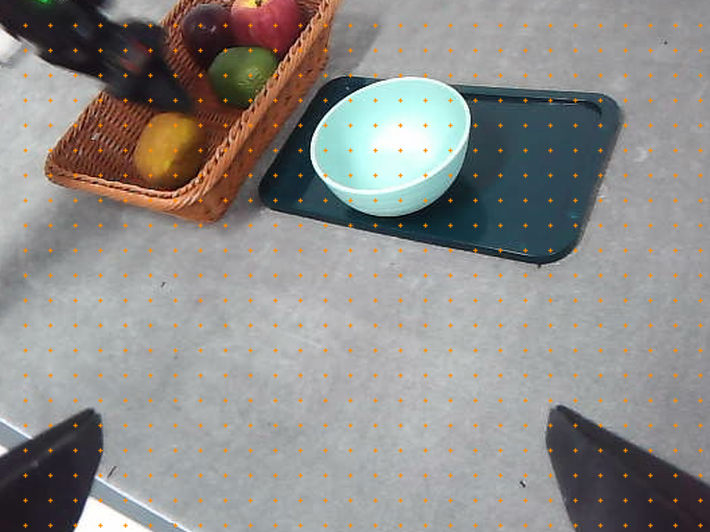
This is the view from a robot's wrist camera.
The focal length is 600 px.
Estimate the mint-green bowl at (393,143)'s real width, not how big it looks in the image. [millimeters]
120 millimeters wide.

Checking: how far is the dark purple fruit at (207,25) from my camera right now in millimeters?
Close to 596 millimeters.

